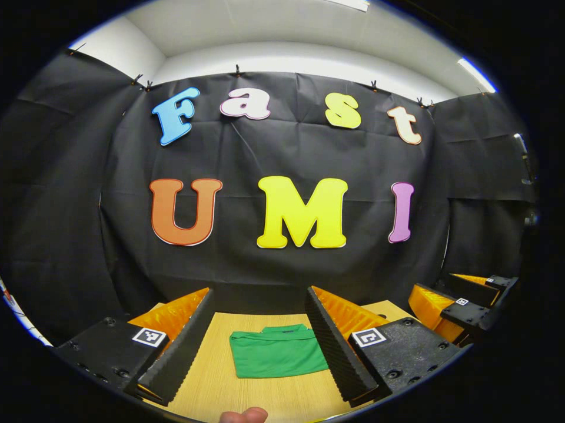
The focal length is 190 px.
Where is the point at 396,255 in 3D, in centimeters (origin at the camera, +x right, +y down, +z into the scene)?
(51.0, 21.4, 70.5)

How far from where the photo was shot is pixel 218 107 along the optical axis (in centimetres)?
65.7

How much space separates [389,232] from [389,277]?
22.8 cm

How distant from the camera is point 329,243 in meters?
0.69

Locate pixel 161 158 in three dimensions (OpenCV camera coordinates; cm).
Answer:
(-47.5, -24.6, 61.0)

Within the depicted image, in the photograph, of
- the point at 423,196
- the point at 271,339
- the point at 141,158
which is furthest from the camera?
the point at 423,196

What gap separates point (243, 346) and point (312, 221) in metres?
0.55

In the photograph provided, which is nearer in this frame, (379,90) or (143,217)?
(143,217)

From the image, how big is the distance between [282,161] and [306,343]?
72.9cm

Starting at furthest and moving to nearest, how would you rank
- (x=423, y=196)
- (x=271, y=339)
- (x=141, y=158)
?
(x=423, y=196), (x=141, y=158), (x=271, y=339)

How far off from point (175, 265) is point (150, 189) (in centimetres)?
35.0

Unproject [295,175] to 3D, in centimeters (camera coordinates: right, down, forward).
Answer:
(4.8, -15.2, 68.6)

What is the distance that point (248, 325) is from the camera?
0.57 metres

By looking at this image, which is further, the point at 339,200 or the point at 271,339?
the point at 339,200

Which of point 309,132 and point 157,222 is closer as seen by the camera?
point 157,222

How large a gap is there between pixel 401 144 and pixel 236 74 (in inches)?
35.59

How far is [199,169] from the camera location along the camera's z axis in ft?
2.09

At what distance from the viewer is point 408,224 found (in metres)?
0.71

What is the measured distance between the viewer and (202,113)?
64.4cm

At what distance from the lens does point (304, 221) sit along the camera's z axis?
2.230ft

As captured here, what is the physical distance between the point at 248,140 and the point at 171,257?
588mm

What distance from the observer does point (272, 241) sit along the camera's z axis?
2.155 ft

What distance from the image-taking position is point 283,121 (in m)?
0.70
